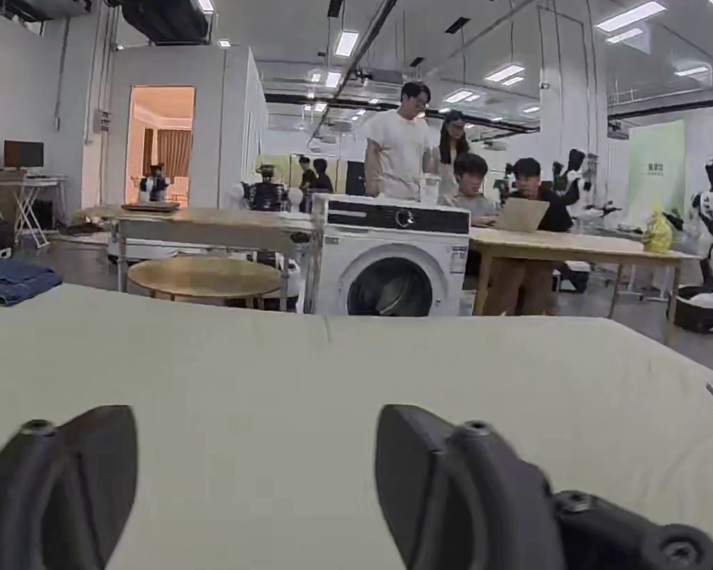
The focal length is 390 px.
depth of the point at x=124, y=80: 4.98 meters.
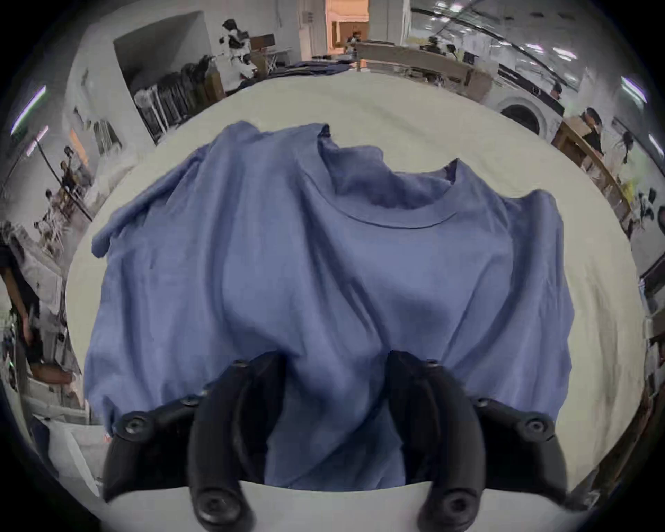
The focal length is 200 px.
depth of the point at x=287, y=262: 0.15 meters.
